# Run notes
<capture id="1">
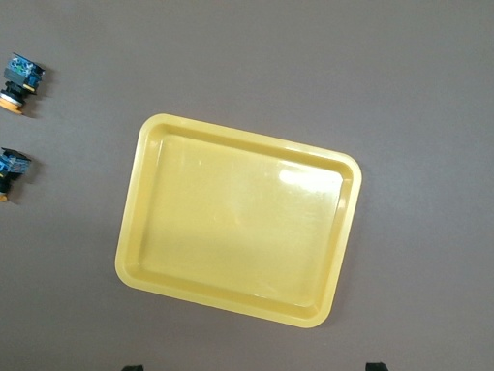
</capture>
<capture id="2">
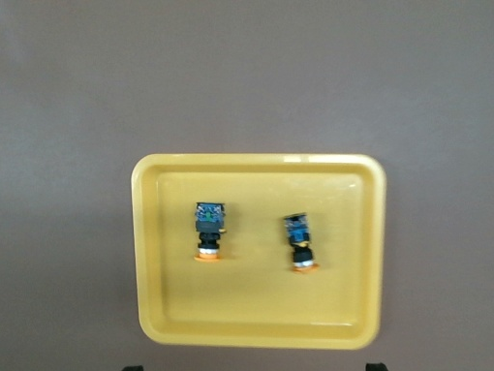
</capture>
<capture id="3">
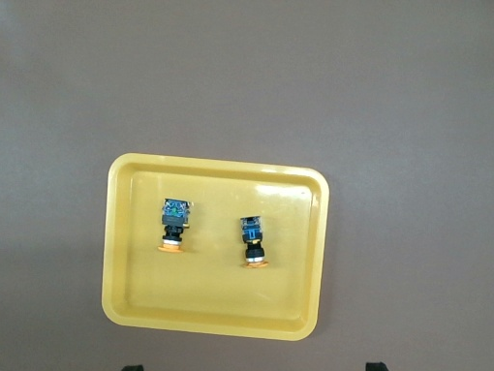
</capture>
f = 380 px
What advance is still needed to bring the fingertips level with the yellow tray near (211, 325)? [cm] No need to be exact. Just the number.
40
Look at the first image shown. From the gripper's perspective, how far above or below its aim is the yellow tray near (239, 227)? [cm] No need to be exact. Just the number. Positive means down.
-2
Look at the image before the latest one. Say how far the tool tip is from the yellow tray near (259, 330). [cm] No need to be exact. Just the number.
38
